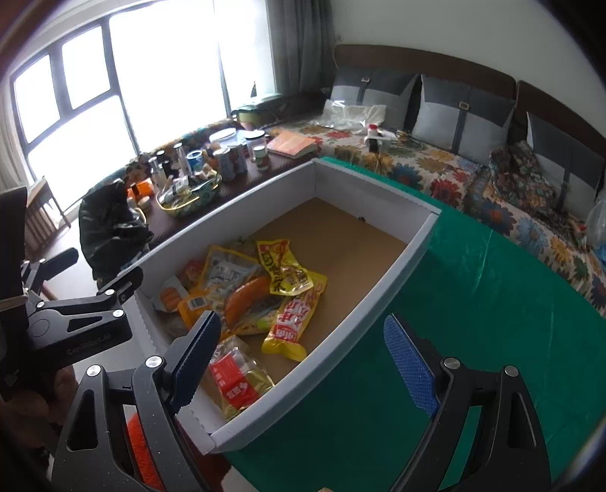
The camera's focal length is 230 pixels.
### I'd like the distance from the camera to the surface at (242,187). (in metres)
Roughly 0.765 metres.

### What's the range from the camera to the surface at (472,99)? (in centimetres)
Roughly 75.2 centimetres.

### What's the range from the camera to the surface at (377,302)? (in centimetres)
I'd estimate 25.7 centimetres.

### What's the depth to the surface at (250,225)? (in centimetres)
Around 46.3 centimetres.

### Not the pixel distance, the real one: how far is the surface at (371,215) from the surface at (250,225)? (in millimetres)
250 millimetres

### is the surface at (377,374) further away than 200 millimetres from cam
Yes

